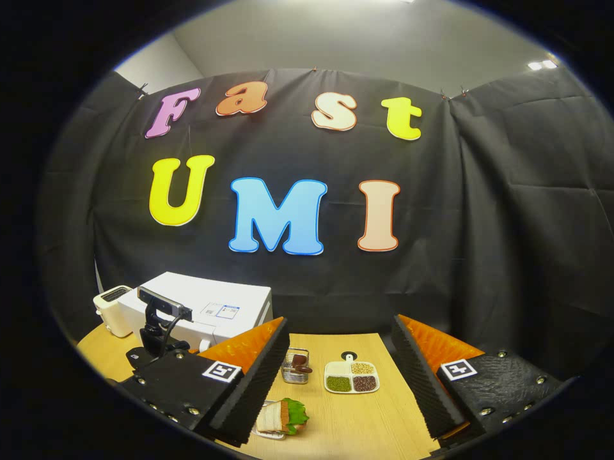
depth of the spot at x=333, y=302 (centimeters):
72
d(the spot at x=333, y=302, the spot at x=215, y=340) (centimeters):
49
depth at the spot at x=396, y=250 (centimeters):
74
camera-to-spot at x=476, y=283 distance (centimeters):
53
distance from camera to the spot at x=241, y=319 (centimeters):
42
